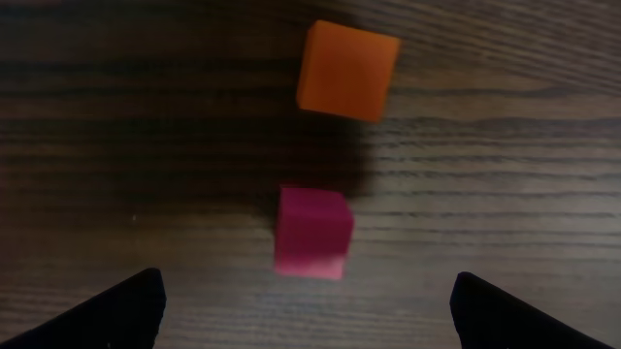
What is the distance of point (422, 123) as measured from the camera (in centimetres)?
12.8

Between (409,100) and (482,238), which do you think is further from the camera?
(482,238)

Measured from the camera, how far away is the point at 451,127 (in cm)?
13.0

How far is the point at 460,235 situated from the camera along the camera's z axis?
0.147m

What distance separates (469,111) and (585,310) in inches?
5.46

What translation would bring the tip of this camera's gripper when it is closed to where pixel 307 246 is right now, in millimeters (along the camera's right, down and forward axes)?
(1, -11, 14)

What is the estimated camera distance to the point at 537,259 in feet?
0.513

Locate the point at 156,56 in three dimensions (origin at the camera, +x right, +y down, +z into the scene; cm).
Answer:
(-5.2, -4.2, 11.0)

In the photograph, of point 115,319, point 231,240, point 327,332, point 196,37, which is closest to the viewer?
point 115,319

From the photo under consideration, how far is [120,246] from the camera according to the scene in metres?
0.132

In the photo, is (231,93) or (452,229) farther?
(452,229)

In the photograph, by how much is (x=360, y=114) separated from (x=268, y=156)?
4.4cm

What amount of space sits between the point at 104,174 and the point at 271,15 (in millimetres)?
87

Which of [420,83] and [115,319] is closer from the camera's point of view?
[115,319]

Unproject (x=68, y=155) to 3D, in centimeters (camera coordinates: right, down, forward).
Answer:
(-8.9, -0.7, 11.8)

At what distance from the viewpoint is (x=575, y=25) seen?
0.121 metres

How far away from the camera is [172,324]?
0.484 feet

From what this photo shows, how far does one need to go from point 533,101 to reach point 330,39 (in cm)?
9.7

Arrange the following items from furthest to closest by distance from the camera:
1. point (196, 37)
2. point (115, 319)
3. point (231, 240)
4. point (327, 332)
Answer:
point (327, 332)
point (231, 240)
point (196, 37)
point (115, 319)

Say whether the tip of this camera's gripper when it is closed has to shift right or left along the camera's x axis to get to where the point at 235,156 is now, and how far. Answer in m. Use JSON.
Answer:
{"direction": "left", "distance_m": 0.027}

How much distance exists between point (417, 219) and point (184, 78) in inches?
4.46

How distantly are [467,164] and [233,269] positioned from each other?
113 mm

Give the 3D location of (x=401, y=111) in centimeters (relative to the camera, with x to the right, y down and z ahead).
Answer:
(3.9, -2.5, 12.6)

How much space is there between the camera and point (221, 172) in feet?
0.414

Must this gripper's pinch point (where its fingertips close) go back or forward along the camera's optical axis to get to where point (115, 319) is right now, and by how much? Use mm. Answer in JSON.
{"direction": "back", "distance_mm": 20}

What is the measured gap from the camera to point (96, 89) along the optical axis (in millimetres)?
112

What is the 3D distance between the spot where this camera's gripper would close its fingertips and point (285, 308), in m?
0.062
